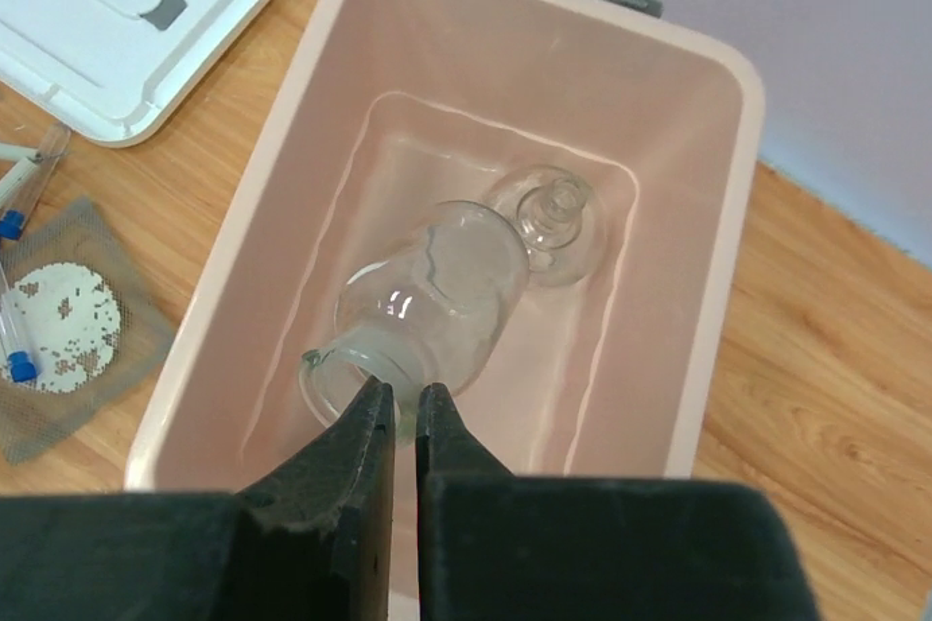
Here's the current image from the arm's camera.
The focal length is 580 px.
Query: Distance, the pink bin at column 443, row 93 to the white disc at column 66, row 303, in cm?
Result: approx. 27.3 centimetres
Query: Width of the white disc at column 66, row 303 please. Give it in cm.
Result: approx. 6.1 centimetres
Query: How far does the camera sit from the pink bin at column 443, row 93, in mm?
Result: approx. 356 millimetres
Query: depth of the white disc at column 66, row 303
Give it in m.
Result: approx. 0.365 metres
